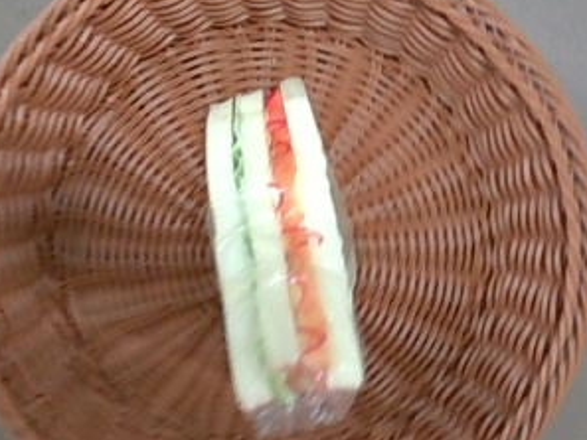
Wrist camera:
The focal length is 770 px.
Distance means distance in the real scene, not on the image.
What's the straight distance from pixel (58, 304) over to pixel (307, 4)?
about 19.1 centimeters
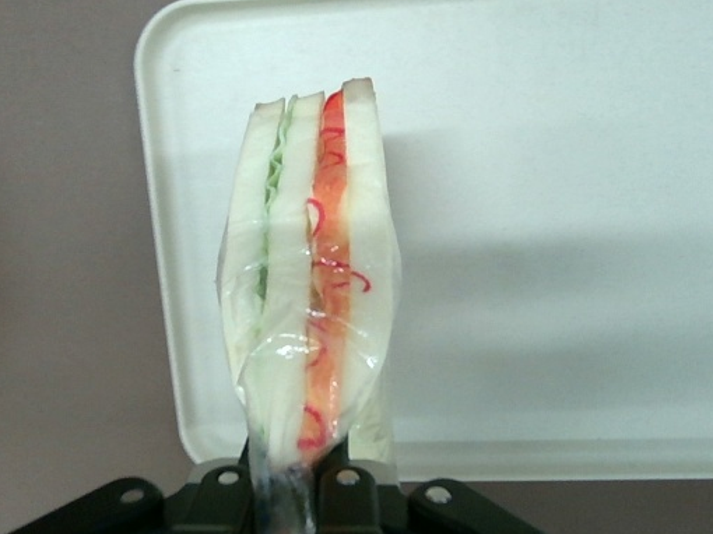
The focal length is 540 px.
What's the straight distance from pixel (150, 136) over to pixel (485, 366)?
about 22.1 centimeters
